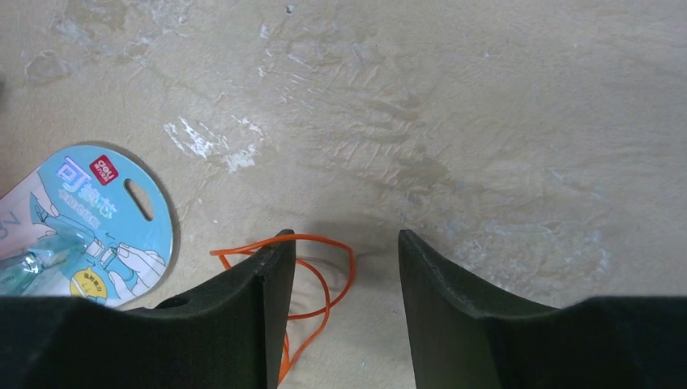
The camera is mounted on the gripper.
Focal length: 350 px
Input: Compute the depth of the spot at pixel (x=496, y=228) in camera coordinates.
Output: I'd say 0.150 meters.
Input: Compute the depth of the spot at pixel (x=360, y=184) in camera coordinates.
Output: I'd say 0.154 meters.
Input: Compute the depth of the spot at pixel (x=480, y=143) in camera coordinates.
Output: I'd say 0.144 meters.
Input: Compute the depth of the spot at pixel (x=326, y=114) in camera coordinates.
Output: I'd say 0.150 meters.
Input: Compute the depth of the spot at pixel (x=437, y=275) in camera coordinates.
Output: I'd say 0.093 meters.
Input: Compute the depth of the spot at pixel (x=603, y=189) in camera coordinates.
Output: I'd say 0.141 meters.
